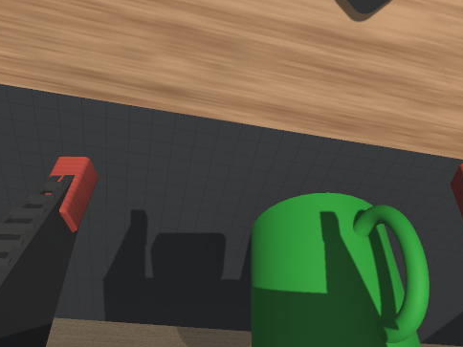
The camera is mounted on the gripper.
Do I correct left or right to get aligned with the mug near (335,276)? Right
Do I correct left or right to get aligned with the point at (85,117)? Left
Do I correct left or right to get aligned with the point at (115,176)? Left
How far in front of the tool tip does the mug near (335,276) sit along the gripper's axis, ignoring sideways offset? 2.4cm
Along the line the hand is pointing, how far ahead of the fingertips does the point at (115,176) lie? 7.2cm
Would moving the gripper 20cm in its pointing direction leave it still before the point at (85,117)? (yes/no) No
